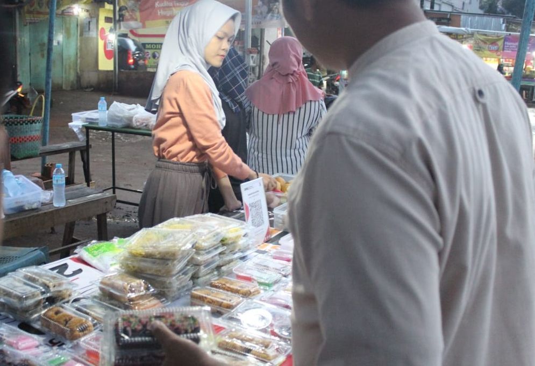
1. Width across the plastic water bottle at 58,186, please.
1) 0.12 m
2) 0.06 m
2)
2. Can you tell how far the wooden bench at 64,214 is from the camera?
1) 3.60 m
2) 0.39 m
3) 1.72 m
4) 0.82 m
1)
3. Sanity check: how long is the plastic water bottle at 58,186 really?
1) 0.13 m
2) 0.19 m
2)
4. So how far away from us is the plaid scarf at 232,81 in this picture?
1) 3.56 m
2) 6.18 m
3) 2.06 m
1)
